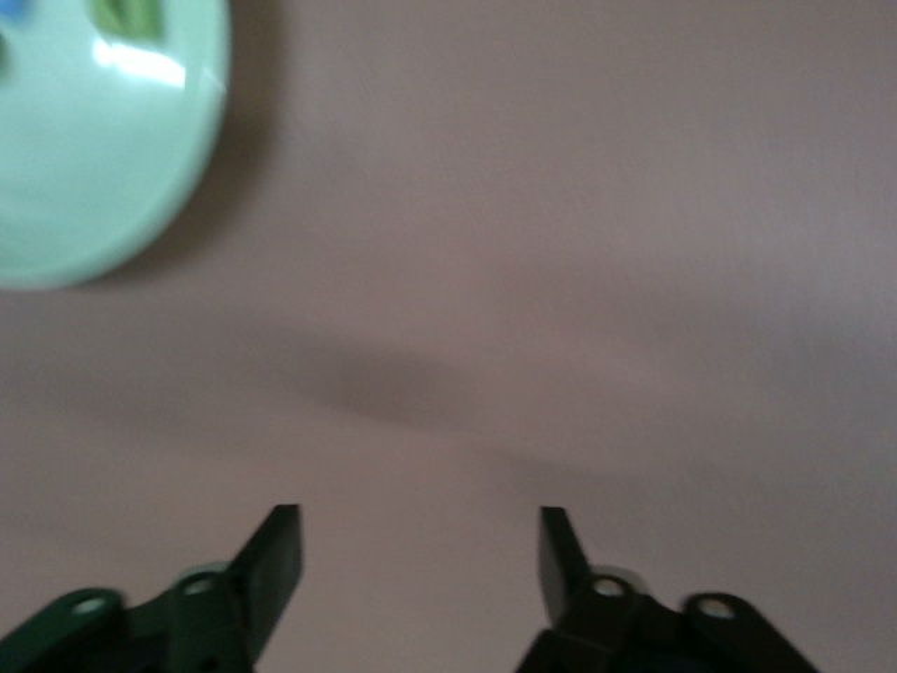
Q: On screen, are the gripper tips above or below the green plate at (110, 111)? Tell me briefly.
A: In the picture, the gripper tips are below the green plate at (110, 111).
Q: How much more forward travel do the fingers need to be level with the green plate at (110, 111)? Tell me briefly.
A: 6.7 centimetres.
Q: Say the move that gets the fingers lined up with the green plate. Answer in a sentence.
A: The move is 12.9 centimetres left and 15.1 centimetres up.
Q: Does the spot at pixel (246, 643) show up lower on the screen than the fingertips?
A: Yes.
